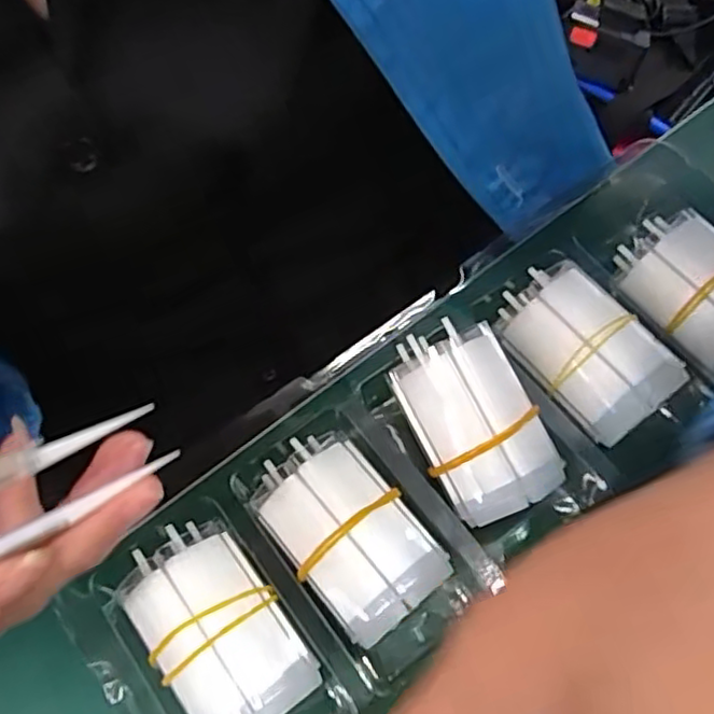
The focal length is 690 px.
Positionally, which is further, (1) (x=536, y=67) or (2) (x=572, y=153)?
(2) (x=572, y=153)

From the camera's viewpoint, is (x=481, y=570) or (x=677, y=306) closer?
(x=481, y=570)

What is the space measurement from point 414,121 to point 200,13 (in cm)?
7.9

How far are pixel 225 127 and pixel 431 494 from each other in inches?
5.08

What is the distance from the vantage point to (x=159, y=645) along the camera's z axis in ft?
0.642

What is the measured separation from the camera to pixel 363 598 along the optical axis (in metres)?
0.203

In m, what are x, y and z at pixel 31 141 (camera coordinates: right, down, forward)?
(-0.088, -0.058, 0.186)

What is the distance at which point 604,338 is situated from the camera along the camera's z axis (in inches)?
9.26

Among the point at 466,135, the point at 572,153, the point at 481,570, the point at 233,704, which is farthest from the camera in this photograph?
the point at 572,153

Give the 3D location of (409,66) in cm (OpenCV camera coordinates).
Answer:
(1.6, -8.7, 21.2)

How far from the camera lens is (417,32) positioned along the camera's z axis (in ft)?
0.666

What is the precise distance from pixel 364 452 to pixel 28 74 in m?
0.146

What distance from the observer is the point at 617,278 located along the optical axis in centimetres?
26.0

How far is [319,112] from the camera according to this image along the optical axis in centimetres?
20.5

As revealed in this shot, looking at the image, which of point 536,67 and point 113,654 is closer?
point 113,654

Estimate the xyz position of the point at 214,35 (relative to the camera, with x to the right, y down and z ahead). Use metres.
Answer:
(-0.037, -0.083, 0.180)

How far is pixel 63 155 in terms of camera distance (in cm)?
18.8

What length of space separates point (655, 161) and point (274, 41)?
0.178 meters

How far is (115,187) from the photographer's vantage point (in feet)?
0.635

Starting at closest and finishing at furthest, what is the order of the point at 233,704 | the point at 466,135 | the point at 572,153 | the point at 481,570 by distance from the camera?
the point at 233,704 < the point at 481,570 < the point at 466,135 < the point at 572,153

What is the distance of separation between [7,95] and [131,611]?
5.82 inches

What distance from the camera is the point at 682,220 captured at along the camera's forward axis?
0.260 m

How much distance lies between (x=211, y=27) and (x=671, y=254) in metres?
0.173
